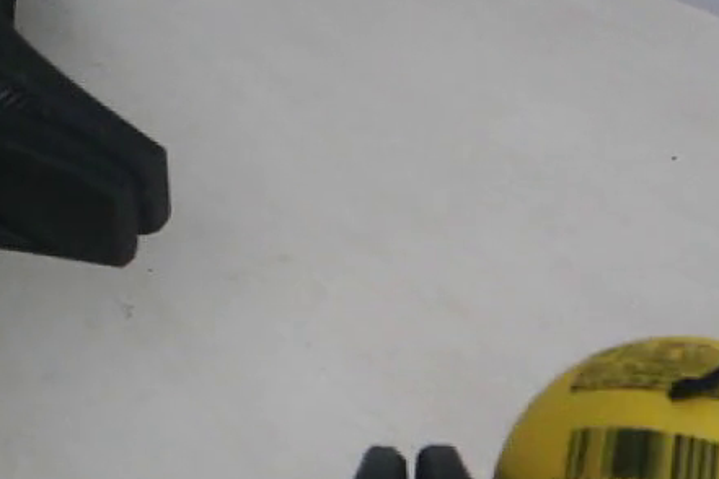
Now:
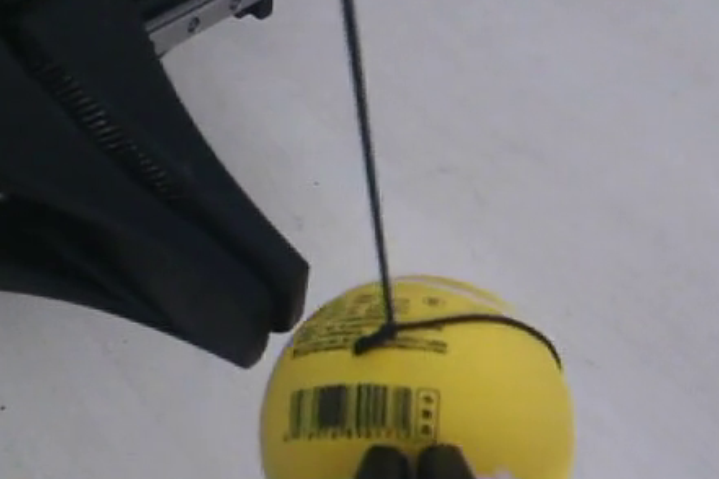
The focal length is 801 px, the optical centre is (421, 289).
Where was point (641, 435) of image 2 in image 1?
out of view
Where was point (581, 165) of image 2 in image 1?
[417, 257]
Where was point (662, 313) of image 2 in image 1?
[486, 402]
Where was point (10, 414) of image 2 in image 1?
out of view
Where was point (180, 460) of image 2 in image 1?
out of view
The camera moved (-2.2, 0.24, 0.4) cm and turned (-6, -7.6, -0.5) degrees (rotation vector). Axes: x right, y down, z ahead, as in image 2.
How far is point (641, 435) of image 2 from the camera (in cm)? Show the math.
Same point in image 1: out of view, so can't triangulate
Estimated depth: about 24.0 cm
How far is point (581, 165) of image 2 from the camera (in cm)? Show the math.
Same point in image 1: (417, 257)
Lens distortion: small
With the camera's turn undone = (417, 257) rotated by (6, 7.6, 0.5) degrees = (525, 172)
Parallax in x = 525 - 581 = -56 px
Pixels from centre = 525 - 421 = 104 px
Depth = (focal length * move right - pixels from centre * move ahead) / parallax = (801 * (-2.2) - 104 * 0.4) / (-56) = (-1762.2 - 41.6) / (-56) = -1803.8 / (-56) = 32.2 cm
